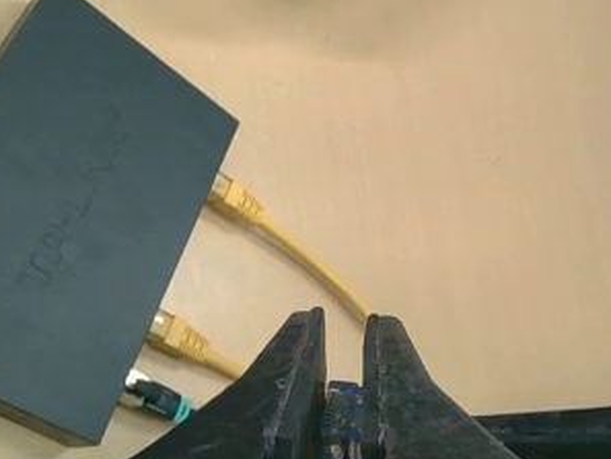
The point at x=297, y=50 sits 0.44 m from the camera.
The picture puts the point at x=568, y=124 at a depth of 0.62 m.
The distance separating the point at x=307, y=157 and the point at x=227, y=301 is roughly 0.10 m.
The point at x=227, y=301 has a depth from the camera of 0.38 m.
Comparing the point at x=70, y=31 and the point at x=307, y=157, the smaller distance from the camera belongs to the point at x=70, y=31.
